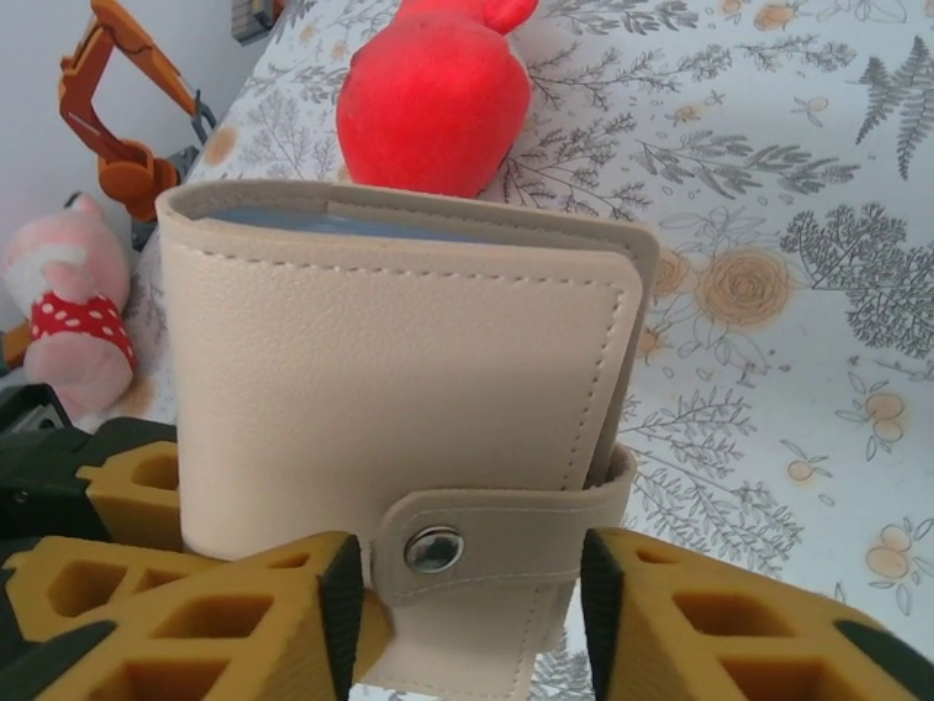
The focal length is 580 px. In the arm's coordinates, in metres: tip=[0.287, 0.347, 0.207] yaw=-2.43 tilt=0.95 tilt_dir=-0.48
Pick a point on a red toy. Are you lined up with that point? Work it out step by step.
Red toy: at (431, 95)
Spot straight below the gripper: (484, 560)
Gap right in the image: about -0.068 m
Gap up in the image: about 0.221 m
Image right, in the arm's axes = (cos(yaw), sin(yaw)) = (cos(-2.43), sin(-2.43)) = (-0.757, -0.653)
Image up, in the arm's axes = (-sin(yaw), cos(yaw)) = (0.653, -0.757)
Move = gap right * image right + gap up * image up = -0.068 * (-0.757, -0.653) + 0.221 * (0.653, -0.757) = (0.196, -0.123) m
Target = tip + move = (0.287, 0.347) + (0.196, -0.123) = (0.483, 0.224) m
Distance to move = sqrt(0.196^2 + (-0.123)^2) = 0.231 m
Lined up (within 0.02 m)? 0.231 >= 0.02, so no
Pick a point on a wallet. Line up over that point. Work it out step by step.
Wallet: at (396, 396)
Spot straight below the gripper: (484, 560)
Gap right in the image: about 0.001 m
Gap up in the image: about 0.021 m
Image right, in the arm's axes = (cos(yaw), sin(yaw)) = (cos(-2.43), sin(-2.43)) = (-0.757, -0.653)
Image up, in the arm's axes = (-sin(yaw), cos(yaw)) = (0.653, -0.757)
Move = gap right * image right + gap up * image up = 0.001 * (-0.757, -0.653) + 0.021 * (0.653, -0.757) = (0.013, -0.017) m
Target = tip + move = (0.287, 0.347) + (0.013, -0.017) = (0.300, 0.330) m
Distance to move = sqrt(0.013^2 + (-0.017)^2) = 0.021 m
Lined up before moving (within 0.02 m)? 0.021 >= 0.02, so no
